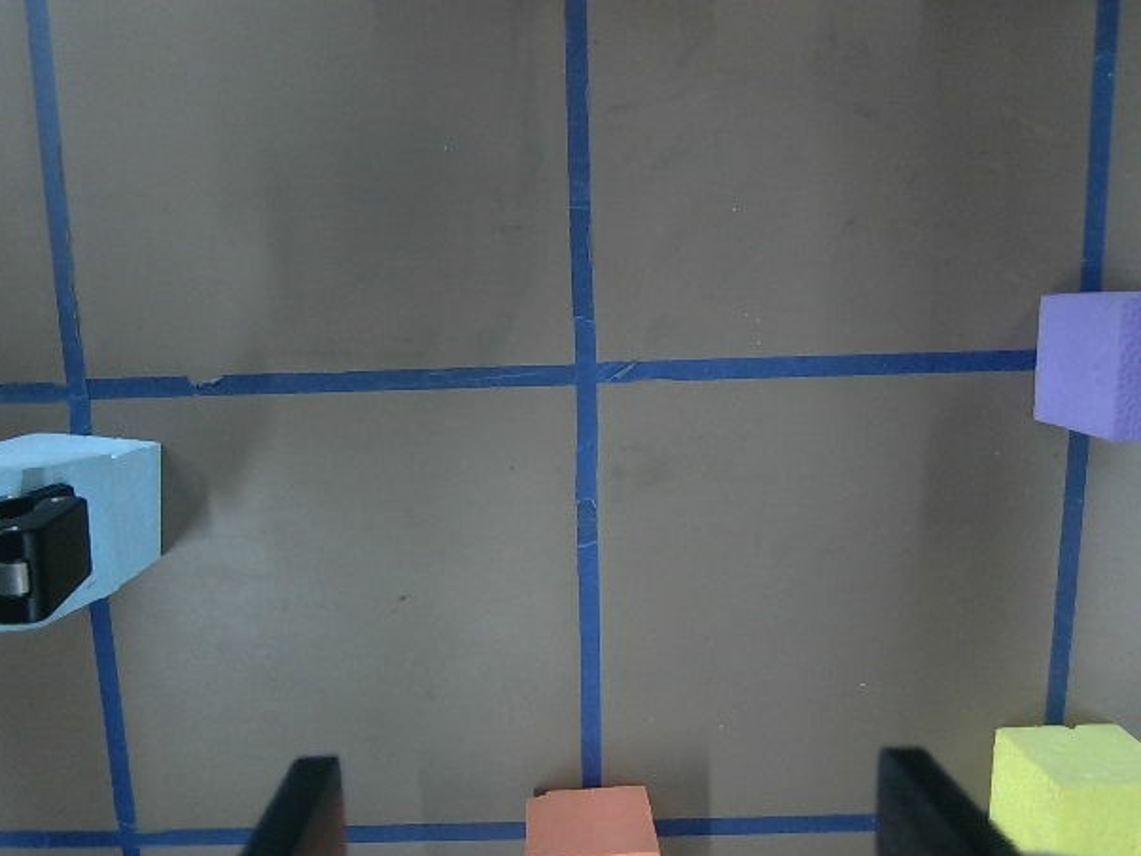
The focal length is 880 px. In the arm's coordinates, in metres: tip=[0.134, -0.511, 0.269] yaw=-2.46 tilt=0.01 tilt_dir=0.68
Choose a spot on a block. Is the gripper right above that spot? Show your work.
Block: at (593, 841)
Spot straight below the gripper: (571, 511)
Offset right in the picture ≈ 0.005 m
Offset up in the picture ≈ -0.147 m
Picture right, in the arm's axes = (cos(yaw), sin(yaw)) = (cos(-2.46), sin(-2.46)) = (-0.777, -0.630)
Picture up, in the arm's axes = (-sin(yaw), cos(yaw)) = (0.630, -0.777)
Move = offset right × picture right + offset up × picture up = 0.005 × (-0.777, -0.630) + (-0.147) × (0.630, -0.777) = (-0.096, 0.111) m
New position = tip + move = (0.134, -0.511) + (-0.096, 0.111) = (0.038, -0.400) m
Length of the move = √((-0.096)² + 0.111²) = 0.147 m
Lined up (within 0.02 m)? 0.147 ≥ 0.02, so no
